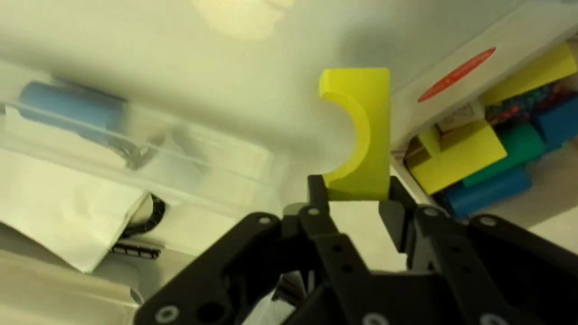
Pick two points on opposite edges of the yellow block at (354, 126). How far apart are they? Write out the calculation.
Real size ≈ 6.2 cm
Edge pixels: (353, 68), (356, 200)
Size in pixels = √((356 − 353)² + (200 − 68)²) = 132 px
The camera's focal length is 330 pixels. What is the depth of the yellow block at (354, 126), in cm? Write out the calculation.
Depth = focal length × real size / size in pixels = 330 × 6.2 / 132 = 15.5 cm
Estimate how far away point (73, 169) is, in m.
0.300
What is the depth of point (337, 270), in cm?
8.7
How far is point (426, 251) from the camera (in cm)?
10.4
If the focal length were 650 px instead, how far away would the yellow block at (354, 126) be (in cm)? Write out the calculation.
Depth = focal length × real size / size in pixels = 650 × 6.2 / 132 = 30.5 cm
